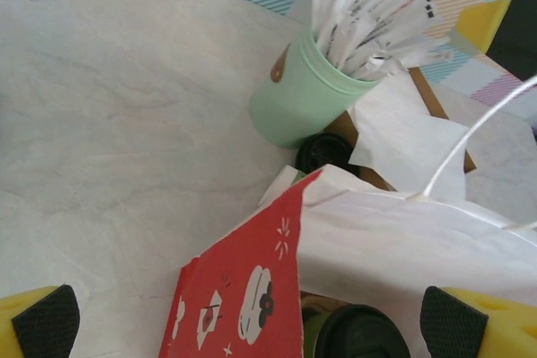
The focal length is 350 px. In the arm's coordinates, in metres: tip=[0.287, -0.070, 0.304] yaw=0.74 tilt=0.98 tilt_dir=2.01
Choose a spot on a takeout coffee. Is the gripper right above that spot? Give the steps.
Takeout coffee: at (363, 354)
Going straight down, the gripper lands at: (124, 336)
Error right in the picture ≈ 0.173 m
Error up in the picture ≈ -0.016 m
Picture right, in the arm's axes = (cos(yaw), sin(yaw)) = (cos(0.74), sin(0.74)) = (0.738, 0.674)
Picture up, in the arm's axes = (-sin(yaw), cos(yaw)) = (-0.674, 0.738)
Move = error right × picture right + error up × picture up = 0.173 × (0.738, 0.674) + (-0.016) × (-0.674, 0.738) = (0.138, 0.105) m
Target = tip + move = (0.287, -0.070) + (0.138, 0.105) = (0.425, 0.035) m
Length of the move = √(0.138² + 0.105²) = 0.173 m
Lined up (within 0.02 m)? 0.173 ≥ 0.02, so no
